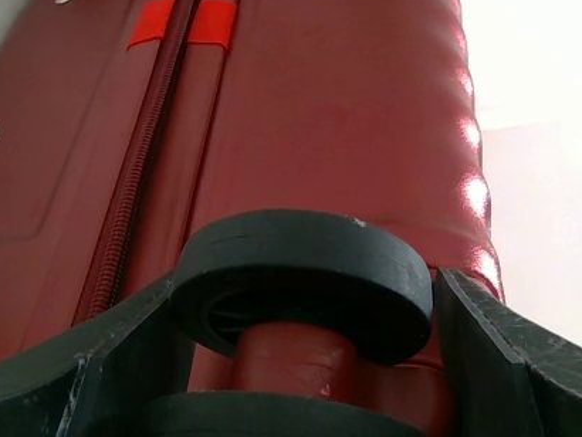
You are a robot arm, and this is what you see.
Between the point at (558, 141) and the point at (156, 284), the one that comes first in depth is the point at (156, 284).
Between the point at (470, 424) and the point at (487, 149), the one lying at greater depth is the point at (487, 149).
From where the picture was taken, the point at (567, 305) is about 924 mm away.
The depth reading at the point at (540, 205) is 993 mm.
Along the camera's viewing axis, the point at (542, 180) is 1004 mm out.
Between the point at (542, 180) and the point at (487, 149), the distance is 121 mm.
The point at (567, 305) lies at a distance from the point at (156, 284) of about 954 mm.
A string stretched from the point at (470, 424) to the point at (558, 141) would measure 1037 mm.
